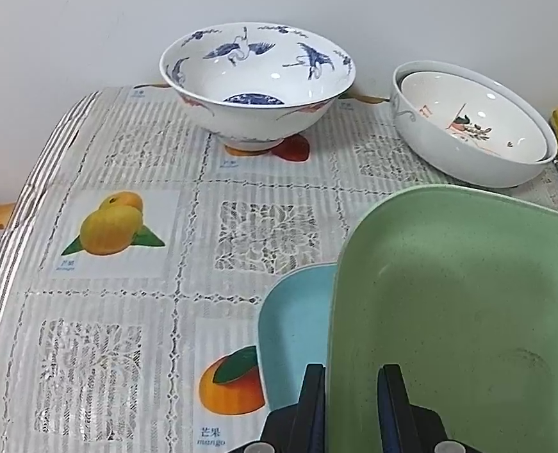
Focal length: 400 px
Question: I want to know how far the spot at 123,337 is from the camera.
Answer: The camera is 24.6 cm from the spot at 123,337.

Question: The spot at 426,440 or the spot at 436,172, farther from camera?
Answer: The spot at 436,172 sits farther back.

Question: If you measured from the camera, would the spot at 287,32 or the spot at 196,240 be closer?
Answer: It's the spot at 196,240.

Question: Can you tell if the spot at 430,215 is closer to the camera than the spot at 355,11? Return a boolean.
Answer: True

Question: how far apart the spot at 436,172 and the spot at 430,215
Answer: About 26.7 cm apart.

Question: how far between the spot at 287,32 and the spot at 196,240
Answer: Somewhere around 25.4 cm.

